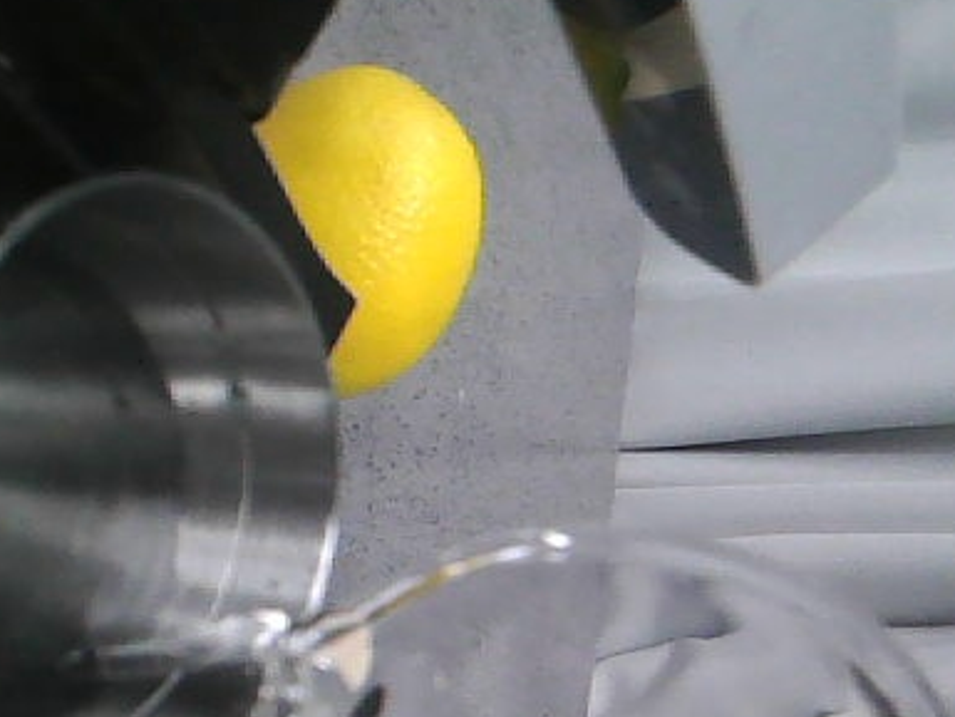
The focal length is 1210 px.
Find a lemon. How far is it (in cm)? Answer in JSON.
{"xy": [378, 164], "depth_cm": 28.2}
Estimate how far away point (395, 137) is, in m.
0.287
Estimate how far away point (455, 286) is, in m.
0.304
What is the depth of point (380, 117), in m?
0.288
